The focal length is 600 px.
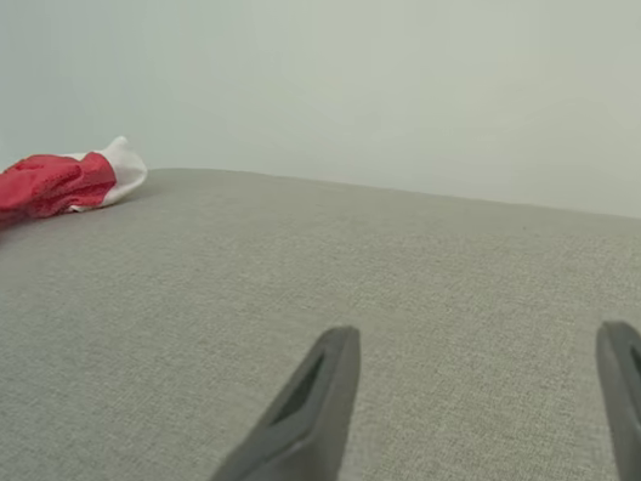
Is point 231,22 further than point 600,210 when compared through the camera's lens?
Yes

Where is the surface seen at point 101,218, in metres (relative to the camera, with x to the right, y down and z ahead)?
(-0.167, -0.015, 0.548)

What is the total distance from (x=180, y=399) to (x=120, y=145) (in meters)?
0.339

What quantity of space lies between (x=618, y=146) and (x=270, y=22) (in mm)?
416

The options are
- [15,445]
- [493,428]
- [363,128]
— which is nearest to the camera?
[493,428]

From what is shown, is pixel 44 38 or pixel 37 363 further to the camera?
pixel 44 38

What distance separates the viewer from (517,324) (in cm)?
27.7

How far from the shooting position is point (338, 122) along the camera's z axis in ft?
2.421

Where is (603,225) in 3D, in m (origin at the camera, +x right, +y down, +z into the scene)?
(0.184, -0.014, 0.368)

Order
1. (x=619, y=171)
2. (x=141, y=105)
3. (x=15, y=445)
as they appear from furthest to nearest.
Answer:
(x=141, y=105) → (x=619, y=171) → (x=15, y=445)

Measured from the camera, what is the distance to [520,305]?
291mm

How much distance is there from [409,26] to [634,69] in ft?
0.765

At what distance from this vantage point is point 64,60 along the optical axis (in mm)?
1001

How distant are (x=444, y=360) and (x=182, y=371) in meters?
0.126

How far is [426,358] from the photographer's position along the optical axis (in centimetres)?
26.8

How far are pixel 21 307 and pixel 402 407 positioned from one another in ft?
0.876

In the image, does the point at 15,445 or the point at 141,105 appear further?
the point at 141,105

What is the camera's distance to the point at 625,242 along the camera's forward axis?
13.25 inches

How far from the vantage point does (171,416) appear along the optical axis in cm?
28.1

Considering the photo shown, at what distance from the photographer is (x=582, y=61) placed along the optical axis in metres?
0.535

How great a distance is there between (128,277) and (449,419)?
25.3 centimetres

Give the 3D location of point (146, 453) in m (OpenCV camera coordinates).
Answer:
(-0.070, 0.088, 0.265)

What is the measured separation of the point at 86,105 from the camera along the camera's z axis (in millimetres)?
1013
